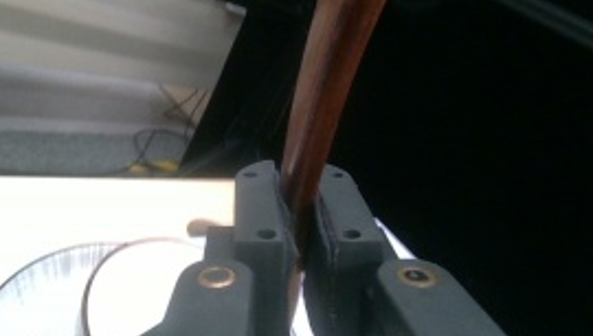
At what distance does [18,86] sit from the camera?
1.69 meters

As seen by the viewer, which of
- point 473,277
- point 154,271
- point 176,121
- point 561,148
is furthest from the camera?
point 176,121

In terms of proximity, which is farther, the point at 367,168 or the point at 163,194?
the point at 367,168

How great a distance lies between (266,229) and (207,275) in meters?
0.01

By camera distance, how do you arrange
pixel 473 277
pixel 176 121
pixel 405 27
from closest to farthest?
1. pixel 473 277
2. pixel 405 27
3. pixel 176 121

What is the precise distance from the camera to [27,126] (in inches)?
60.50

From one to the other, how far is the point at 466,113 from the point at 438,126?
0.07 metres

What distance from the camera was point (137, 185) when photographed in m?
0.45

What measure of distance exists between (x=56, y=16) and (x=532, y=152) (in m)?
1.28

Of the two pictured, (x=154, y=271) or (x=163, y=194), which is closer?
(x=154, y=271)

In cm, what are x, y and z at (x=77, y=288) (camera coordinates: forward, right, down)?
(27.3, -13.2, 7.3)

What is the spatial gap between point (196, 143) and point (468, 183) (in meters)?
0.84

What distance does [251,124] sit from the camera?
5.183 feet

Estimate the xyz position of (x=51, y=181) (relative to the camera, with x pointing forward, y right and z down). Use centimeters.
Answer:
(39.1, -21.2, 1.1)

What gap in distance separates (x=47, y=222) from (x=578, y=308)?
3.397 ft

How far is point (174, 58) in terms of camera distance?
1.68 metres

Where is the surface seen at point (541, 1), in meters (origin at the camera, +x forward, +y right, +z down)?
(1.101, 0.529, -0.364)

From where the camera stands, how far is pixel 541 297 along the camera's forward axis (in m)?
1.06

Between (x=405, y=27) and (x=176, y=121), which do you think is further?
(x=176, y=121)

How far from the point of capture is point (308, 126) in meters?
0.08

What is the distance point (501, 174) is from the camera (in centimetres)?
113.7

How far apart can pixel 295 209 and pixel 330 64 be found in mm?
29

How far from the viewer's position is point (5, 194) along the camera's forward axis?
350 millimetres
